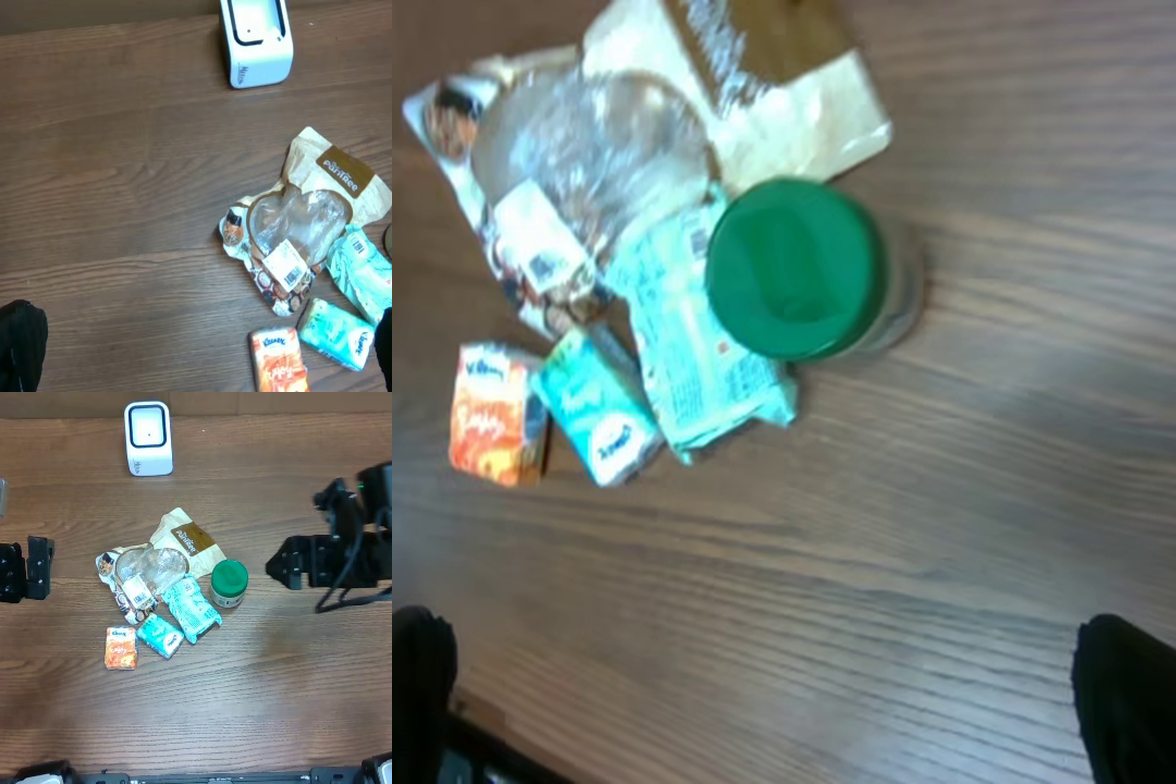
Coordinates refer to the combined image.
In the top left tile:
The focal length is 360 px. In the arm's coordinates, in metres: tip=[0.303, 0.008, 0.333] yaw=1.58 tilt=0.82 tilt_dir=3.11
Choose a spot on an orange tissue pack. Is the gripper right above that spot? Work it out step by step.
Orange tissue pack: pixel (278, 359)
Spot straight below the gripper: (195, 328)
Offset right in the picture ≈ 0.090 m
Offset up in the picture ≈ -0.033 m
Picture right, in the arm's axes = (cos(yaw), sin(yaw)) = (cos(1.58), sin(1.58)) = (-0.009, 1.000)
Picture up, in the arm's axes = (-sin(yaw), cos(yaw)) = (-1.000, -0.009)
Move = offset right × picture right + offset up × picture up = 0.090 × (-0.009, 1.000) + (-0.033) × (-1.000, -0.009) = (0.032, 0.090) m
Target = tip + move = (0.303, 0.008) + (0.032, 0.090) = (0.335, 0.098) m
Distance to move = √(0.032² + 0.090²) = 0.096 m
Lined up (within 0.02 m)? 0.096 ≥ 0.02, so no
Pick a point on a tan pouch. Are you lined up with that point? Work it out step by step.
Tan pouch: pixel (337, 173)
Spot straight below the gripper: (195, 328)
Offset right in the picture ≈ 0.176 m
Offset up in the picture ≈ 0.184 m
Picture right, in the arm's axes = (cos(yaw), sin(yaw)) = (cos(1.58), sin(1.58)) = (-0.009, 1.000)
Picture up, in the arm's axes = (-sin(yaw), cos(yaw)) = (-1.000, -0.009)
Move = offset right × picture right + offset up × picture up = 0.176 × (-0.009, 1.000) + 0.184 × (-1.000, -0.009) = (-0.186, 0.174) m
Target = tip + move = (0.303, 0.008) + (-0.186, 0.174) = (0.117, 0.182) m
Distance to move = √((-0.186)² + 0.174²) = 0.255 m
Lined up (within 0.02 m)? 0.255 ≥ 0.02, so no
